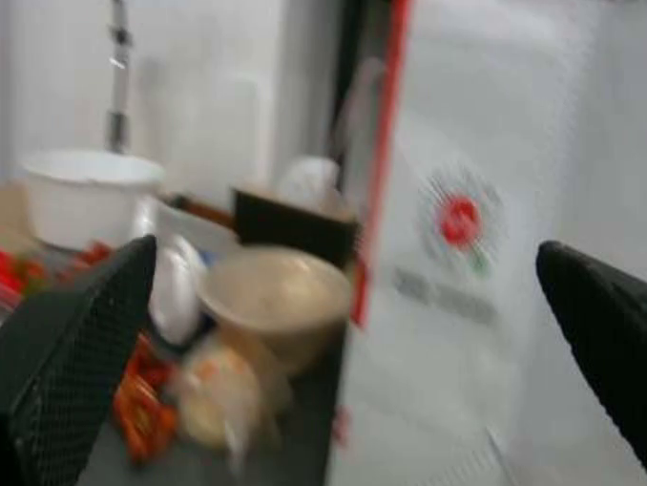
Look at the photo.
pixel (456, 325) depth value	0.252m
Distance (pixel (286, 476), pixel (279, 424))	0.057m
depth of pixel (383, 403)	0.272m
